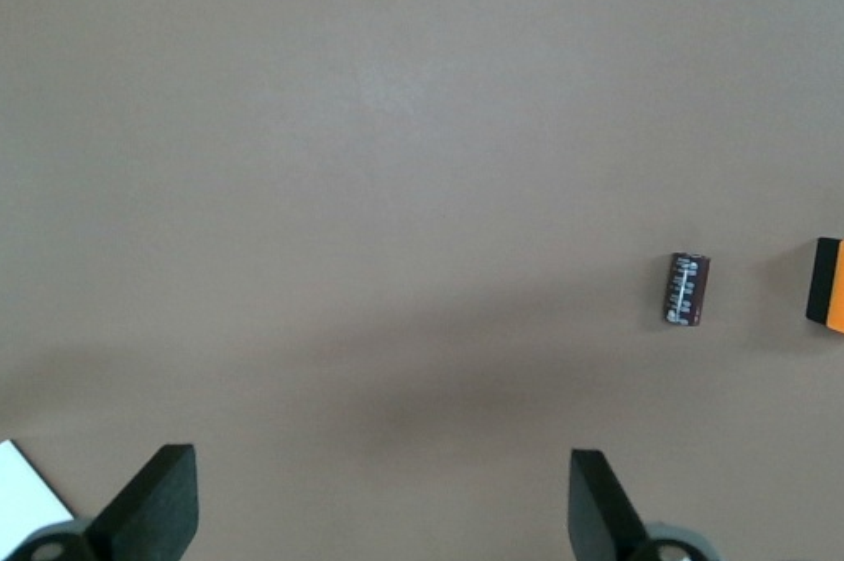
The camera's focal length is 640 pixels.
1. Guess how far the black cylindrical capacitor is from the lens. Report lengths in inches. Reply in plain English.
It's 21 inches away.
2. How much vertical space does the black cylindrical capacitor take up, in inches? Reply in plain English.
Its top is 1 inch up.
